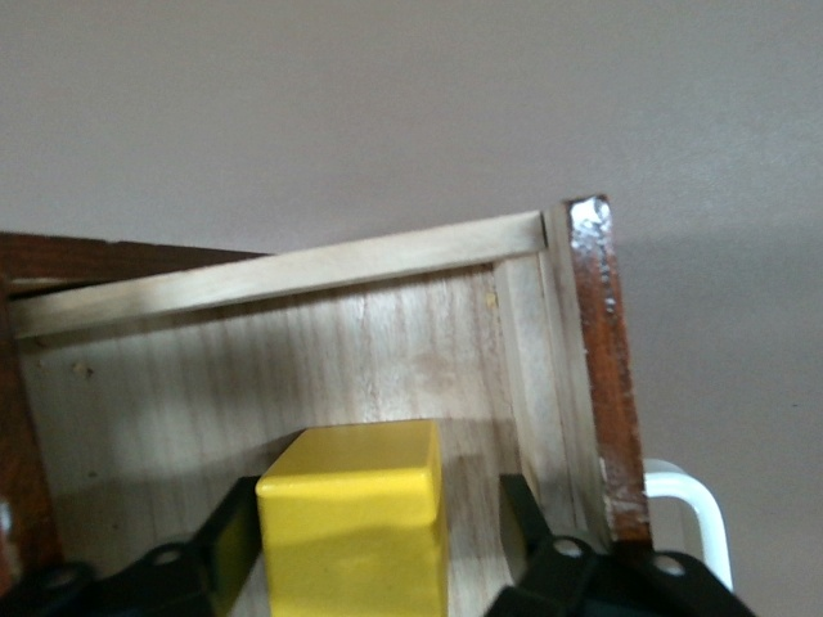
Tell me whether the yellow block at pixel [346, 495] or the white handle at pixel [707, 508] is closer to the end effector's fingertips.
The yellow block.
